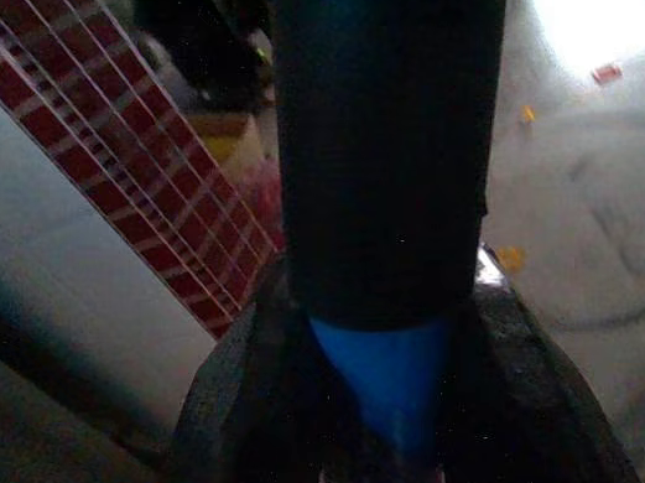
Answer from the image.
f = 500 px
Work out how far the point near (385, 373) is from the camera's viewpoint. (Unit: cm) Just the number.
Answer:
6.4
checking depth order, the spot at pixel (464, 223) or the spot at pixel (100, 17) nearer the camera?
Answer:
spot at pixel (464, 223)
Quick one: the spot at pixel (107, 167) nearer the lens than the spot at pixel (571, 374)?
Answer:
no
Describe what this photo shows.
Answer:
A dark cylinder with a blue lower part fills the middle of a dim, grainy view, with the black gripper jaws on either side of its lower end. To the left is a slanting band of dark red with pale lines, like brick or tile, next to a whitish area. On the right is a pale surface with a few small yellow and reddish bits on it and a bright glare in the top corner.
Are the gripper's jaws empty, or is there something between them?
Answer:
Something is between them
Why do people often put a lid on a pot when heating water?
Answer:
The lid keeps heat and steam in, so the water boils sooner.
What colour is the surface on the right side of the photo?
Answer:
Pale grey or whitish
